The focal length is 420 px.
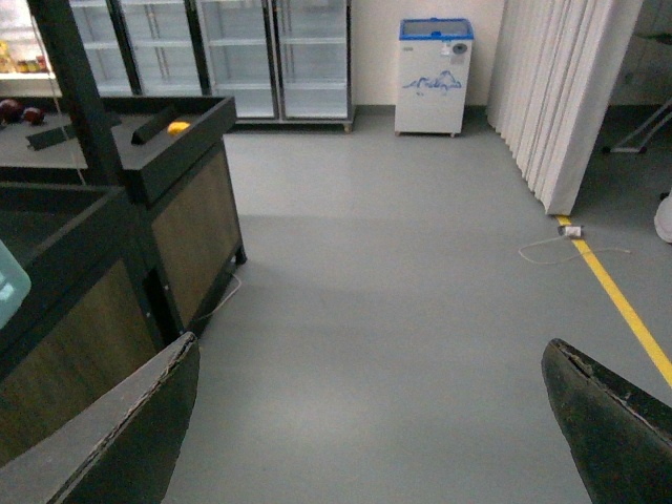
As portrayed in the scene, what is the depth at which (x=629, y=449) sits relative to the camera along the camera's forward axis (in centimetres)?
7.4

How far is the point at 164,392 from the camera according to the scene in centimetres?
8.0

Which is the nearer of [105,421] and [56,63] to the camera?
[105,421]

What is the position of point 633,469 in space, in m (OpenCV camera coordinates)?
(0.053, 0.038, 0.073)

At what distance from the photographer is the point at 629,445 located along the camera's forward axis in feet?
0.242

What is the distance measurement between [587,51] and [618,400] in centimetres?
205.6

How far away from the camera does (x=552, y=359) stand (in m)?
0.096

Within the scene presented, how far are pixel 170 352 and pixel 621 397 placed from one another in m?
0.089

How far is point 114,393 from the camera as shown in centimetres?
7.5

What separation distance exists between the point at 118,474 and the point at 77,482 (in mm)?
10

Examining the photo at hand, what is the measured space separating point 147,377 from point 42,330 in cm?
80.0

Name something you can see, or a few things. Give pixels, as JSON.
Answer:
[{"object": "small yellow fruit", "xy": [179, 127]}, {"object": "small freezer", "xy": [433, 74]}, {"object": "white curtain", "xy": [558, 93]}, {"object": "dark display stand", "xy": [179, 189]}]

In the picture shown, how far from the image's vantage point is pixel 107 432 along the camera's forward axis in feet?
0.219

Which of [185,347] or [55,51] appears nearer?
[185,347]

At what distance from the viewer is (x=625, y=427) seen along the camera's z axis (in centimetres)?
7.5

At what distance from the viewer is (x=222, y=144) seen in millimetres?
1455

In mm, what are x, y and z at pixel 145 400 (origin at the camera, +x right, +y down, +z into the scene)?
(-34, 26, 75)
